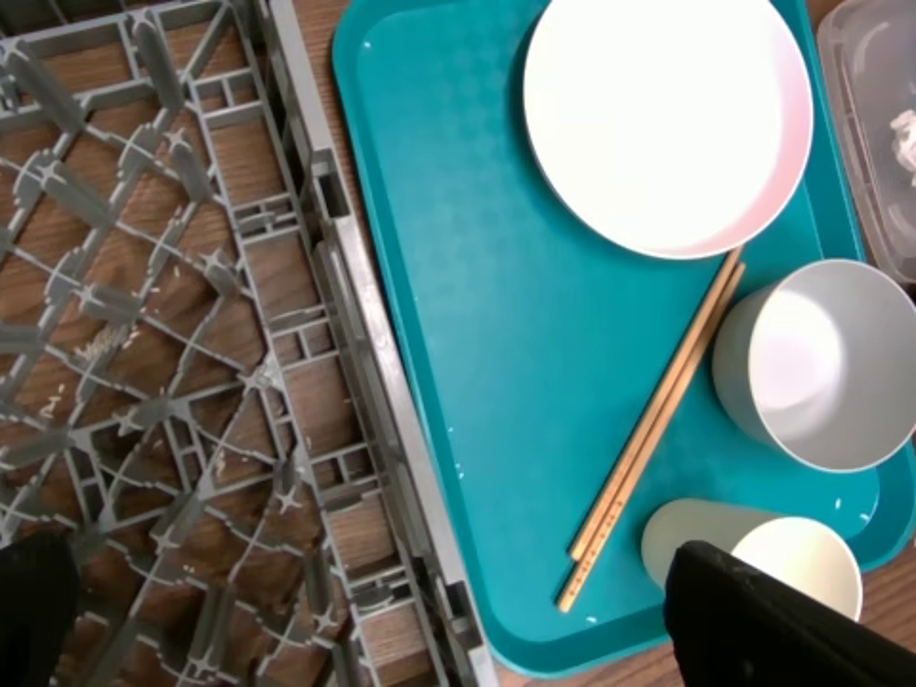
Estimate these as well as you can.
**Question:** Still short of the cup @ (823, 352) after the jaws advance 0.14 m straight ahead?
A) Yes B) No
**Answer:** A

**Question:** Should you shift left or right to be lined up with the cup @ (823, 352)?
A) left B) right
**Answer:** B

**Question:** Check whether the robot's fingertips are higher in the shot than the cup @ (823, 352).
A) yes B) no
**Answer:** B

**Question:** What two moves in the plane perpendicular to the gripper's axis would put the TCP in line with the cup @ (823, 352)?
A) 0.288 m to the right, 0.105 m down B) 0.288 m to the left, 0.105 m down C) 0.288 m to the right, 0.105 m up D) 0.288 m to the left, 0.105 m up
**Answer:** A

